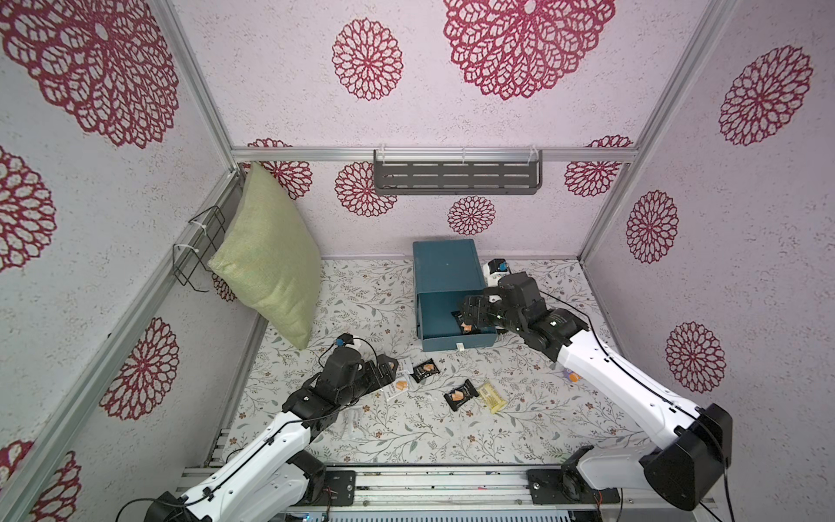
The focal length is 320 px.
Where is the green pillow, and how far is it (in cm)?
(278, 280), 85.9 cm
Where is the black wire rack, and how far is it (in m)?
(192, 262), 0.770 m
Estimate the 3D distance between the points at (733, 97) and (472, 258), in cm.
65.4
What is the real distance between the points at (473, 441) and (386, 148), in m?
0.839
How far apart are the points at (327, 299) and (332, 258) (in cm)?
21.5
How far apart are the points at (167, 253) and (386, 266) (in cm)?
67.2
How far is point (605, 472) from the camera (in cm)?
58.6
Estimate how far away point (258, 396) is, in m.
0.903
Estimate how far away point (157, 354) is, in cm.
70.8
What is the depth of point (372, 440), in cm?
83.1
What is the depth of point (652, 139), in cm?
90.1
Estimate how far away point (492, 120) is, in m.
0.899
